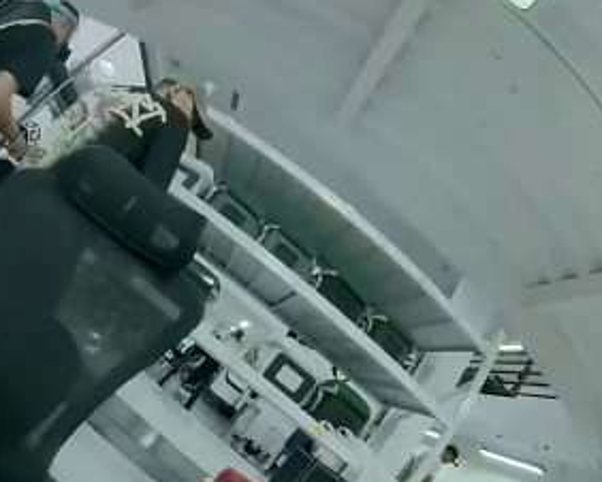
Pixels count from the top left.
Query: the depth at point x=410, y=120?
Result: 7.5 feet
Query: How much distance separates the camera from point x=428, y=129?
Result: 7.4 feet
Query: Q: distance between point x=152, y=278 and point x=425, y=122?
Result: 7.1 feet
